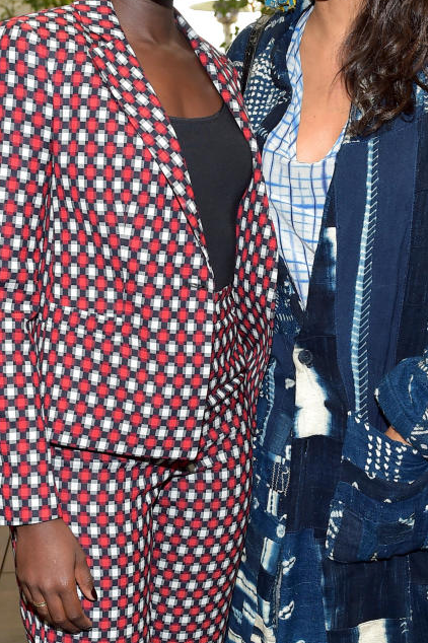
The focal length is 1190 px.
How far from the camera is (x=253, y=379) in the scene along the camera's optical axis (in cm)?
151

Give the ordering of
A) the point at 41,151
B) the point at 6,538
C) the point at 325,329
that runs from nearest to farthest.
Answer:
the point at 41,151
the point at 325,329
the point at 6,538

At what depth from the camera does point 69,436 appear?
1317 mm

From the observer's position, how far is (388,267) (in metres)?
1.45

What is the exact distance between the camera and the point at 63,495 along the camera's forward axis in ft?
4.46

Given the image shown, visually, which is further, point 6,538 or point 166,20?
point 6,538

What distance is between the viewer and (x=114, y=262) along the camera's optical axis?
1.31m

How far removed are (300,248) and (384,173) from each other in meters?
0.14

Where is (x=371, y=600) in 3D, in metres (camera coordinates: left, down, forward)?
(-0.21, 0.37, 1.55)

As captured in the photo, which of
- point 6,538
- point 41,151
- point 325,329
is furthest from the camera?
point 6,538

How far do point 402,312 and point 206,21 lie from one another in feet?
27.1

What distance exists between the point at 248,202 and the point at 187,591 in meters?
0.50

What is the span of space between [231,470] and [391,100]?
0.49 meters

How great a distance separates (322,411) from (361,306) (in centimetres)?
15

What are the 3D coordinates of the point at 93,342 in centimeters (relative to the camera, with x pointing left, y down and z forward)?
(13, 2, 132)

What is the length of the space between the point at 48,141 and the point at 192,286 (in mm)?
219

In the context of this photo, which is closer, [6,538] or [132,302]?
[132,302]

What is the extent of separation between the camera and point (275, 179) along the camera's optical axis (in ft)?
4.99

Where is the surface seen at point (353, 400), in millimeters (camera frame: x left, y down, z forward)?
(-175, 99, 1478)

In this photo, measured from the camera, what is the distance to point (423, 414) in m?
1.41

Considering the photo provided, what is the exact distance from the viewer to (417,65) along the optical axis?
1.43 meters

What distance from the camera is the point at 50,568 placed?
1.32 m

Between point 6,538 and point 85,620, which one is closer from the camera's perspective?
point 85,620
